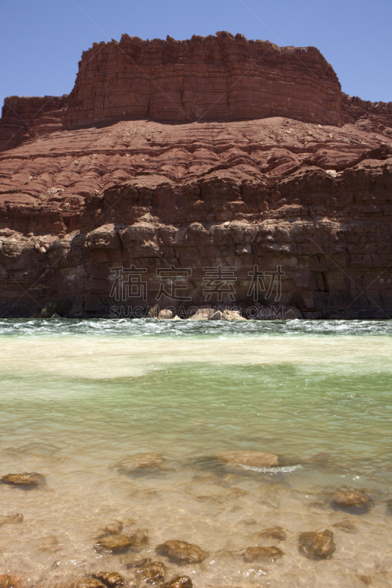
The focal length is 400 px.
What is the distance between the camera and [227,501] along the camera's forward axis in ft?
8.80

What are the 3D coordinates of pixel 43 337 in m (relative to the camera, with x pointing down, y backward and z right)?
(1.77, -15.95, -6.17)

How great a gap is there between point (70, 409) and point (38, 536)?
2.77m

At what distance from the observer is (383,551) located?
219 cm

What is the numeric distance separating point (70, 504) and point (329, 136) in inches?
2308

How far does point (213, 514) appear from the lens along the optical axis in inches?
101

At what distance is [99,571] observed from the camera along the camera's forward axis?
6.72 ft

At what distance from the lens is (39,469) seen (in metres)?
3.18

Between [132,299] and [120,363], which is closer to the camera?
[120,363]

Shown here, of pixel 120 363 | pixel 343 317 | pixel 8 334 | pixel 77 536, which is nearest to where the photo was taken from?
pixel 77 536

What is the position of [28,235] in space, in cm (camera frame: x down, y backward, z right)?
(-586, -3962, -1682)

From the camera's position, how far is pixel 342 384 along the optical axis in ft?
20.8

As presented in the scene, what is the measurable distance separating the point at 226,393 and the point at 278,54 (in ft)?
240

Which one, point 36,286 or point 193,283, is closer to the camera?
point 193,283

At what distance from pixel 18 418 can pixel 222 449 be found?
2503 mm

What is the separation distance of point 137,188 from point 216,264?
33.1ft

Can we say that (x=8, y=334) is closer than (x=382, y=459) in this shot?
No

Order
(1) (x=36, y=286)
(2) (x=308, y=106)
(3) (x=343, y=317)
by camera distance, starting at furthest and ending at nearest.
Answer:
(2) (x=308, y=106) → (1) (x=36, y=286) → (3) (x=343, y=317)

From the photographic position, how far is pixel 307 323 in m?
22.8

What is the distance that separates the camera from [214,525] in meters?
2.44

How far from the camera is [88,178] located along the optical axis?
154 feet

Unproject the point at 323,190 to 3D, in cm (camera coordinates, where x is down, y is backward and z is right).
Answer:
(-796, -3044, 986)

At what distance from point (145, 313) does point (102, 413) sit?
87.8ft
